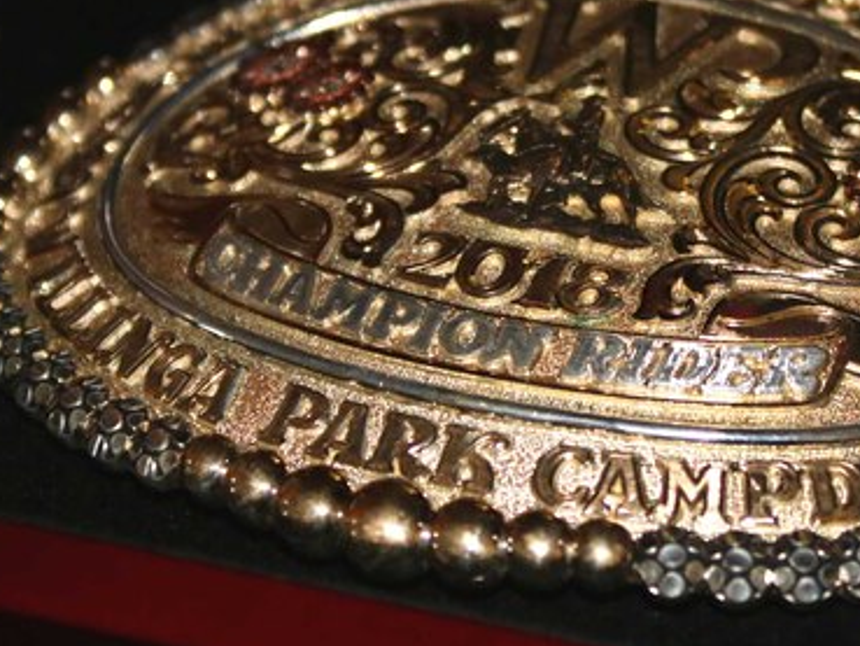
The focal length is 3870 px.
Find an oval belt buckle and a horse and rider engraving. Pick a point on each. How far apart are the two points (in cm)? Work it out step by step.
Oval belt buckle: pixel (614, 271), depth: about 34.0 cm
Horse and rider engraving: pixel (560, 178), depth: about 35.1 cm
Offset across the image: about 1.0 cm
Depth offset = 35.1 - 34.0 = 1.1 cm
Distance = sqrt(offset across the image^2 + depth offset^2) = sqrt(1.0^2 + 1.1^2) = 1.5 cm
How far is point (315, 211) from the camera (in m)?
0.348
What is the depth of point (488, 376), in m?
0.332
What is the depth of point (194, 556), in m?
0.322
